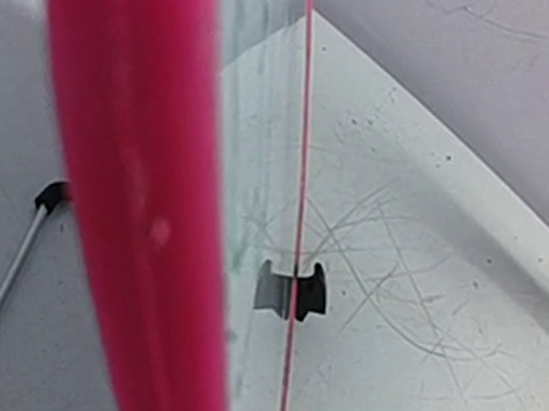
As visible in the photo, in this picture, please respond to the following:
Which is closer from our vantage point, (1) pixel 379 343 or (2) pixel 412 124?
(1) pixel 379 343

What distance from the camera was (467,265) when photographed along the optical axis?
0.554m

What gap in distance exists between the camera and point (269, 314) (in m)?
0.379

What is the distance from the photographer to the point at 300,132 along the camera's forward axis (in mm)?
533

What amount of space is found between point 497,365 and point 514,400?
0.031 metres

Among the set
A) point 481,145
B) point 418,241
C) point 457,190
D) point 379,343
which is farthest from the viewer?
point 481,145

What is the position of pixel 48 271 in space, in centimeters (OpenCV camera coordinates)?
(-11.2, 3.3, 31.7)

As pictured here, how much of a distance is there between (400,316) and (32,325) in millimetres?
255

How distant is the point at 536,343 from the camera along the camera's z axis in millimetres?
540

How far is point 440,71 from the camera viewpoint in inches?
29.23

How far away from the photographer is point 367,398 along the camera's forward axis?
1.253 ft

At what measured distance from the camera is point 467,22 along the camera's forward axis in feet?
2.302

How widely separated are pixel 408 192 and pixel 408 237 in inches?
2.41

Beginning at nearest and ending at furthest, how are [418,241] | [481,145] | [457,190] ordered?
1. [418,241]
2. [457,190]
3. [481,145]

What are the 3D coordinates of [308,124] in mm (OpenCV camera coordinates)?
(29, -67, 550)

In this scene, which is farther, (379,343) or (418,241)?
(418,241)

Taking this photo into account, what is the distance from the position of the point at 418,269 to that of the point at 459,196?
0.155 m

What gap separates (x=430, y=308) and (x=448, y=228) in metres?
0.115

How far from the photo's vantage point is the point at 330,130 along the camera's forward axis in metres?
0.566

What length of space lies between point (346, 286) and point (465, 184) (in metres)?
0.271

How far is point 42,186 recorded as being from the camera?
1.143ft

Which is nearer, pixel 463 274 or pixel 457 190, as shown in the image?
pixel 463 274

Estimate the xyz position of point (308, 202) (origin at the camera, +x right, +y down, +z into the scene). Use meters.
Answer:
(0.024, -0.002, 0.476)
